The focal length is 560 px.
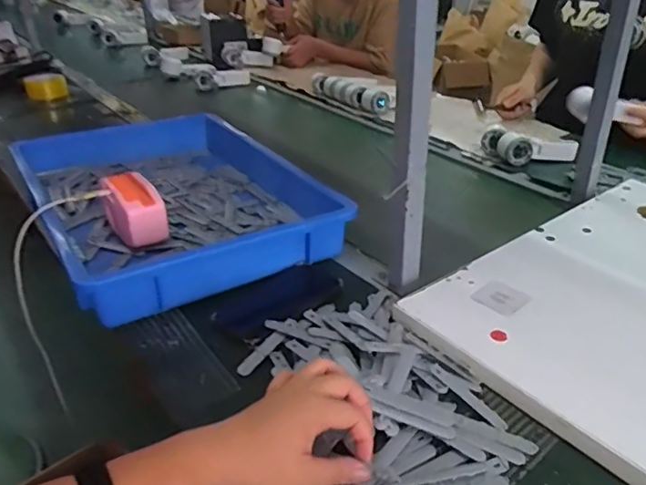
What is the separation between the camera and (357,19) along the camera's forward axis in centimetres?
221.6

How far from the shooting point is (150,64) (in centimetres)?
225.1

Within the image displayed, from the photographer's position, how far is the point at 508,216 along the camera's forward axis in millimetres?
1075

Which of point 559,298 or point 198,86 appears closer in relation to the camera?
point 559,298

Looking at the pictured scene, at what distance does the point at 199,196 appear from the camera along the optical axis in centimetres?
102.2

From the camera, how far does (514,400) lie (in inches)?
22.10

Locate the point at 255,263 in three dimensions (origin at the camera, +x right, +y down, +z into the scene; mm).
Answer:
(-89, 29, 760)

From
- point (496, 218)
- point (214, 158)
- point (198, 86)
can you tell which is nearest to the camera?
point (496, 218)

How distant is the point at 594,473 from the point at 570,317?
222 millimetres

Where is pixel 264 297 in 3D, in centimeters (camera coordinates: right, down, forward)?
(-8.1, 7.7, 79.3)

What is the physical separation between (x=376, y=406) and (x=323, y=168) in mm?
1117

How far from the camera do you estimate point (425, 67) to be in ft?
1.99

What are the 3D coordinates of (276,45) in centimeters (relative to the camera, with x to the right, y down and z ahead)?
(-17.4, -74.6, 214.7)

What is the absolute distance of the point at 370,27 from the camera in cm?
219.2

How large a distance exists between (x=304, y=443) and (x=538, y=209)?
788 mm

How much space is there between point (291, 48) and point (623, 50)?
4.809 feet

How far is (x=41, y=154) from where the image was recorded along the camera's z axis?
1118mm

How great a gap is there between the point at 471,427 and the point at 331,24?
2.00 m

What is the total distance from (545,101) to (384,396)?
130.0cm

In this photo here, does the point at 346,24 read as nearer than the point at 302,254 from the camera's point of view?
No

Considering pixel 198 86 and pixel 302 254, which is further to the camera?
pixel 198 86

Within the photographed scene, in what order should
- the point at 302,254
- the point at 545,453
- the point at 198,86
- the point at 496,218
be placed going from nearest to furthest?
1. the point at 545,453
2. the point at 302,254
3. the point at 496,218
4. the point at 198,86

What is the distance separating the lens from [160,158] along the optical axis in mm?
1207
